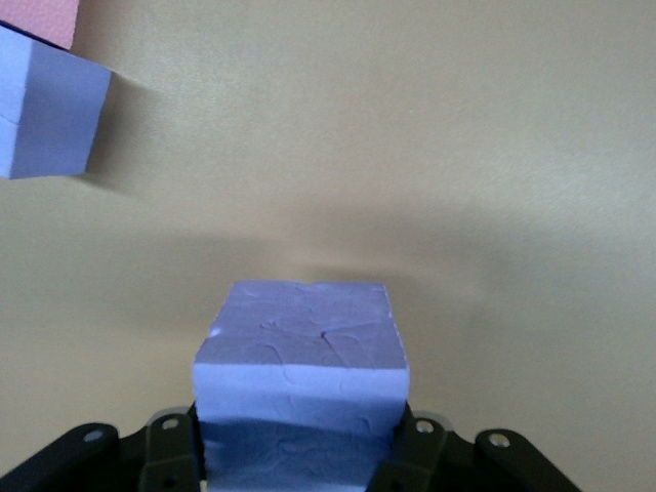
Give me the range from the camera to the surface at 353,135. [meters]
0.232m
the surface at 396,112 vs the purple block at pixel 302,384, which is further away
the surface at 396,112
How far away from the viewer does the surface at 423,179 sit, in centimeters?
23.8cm
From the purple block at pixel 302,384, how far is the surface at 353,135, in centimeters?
16.2cm
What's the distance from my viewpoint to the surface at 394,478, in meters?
0.086m
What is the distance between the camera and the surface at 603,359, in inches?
10.5in
